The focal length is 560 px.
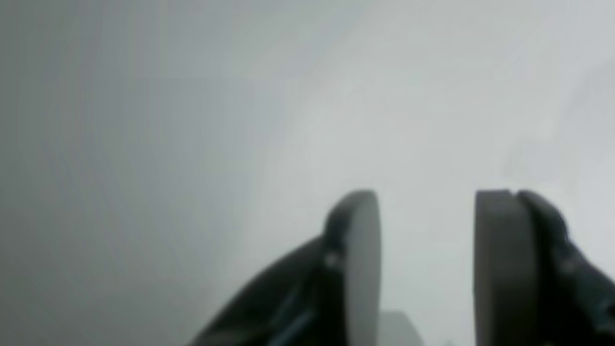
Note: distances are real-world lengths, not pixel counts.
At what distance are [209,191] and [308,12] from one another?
7.4 centimetres

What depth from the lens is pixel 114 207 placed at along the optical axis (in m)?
0.207

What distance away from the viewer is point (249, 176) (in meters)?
0.197

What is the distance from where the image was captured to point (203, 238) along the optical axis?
194 millimetres

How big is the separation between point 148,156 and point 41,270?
0.168ft

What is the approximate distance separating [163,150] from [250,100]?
34 millimetres

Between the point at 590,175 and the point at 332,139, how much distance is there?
0.086 meters

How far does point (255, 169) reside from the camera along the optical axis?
198 mm

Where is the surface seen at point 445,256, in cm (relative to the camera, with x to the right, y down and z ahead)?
(4.2, 2.6, 16.7)

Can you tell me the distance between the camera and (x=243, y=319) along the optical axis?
83 mm

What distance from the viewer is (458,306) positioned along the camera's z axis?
16.0cm

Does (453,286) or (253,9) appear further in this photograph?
(253,9)

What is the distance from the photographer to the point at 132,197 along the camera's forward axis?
0.207 m

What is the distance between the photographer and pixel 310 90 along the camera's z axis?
0.666 feet

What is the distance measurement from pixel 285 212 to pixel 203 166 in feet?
0.112

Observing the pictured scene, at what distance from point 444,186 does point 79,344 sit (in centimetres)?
12.7

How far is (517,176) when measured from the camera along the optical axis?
0.170 meters

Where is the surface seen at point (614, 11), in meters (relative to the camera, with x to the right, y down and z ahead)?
(0.105, -0.056, 0.182)

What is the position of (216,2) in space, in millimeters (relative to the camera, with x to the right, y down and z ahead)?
(-31, -61, 228)
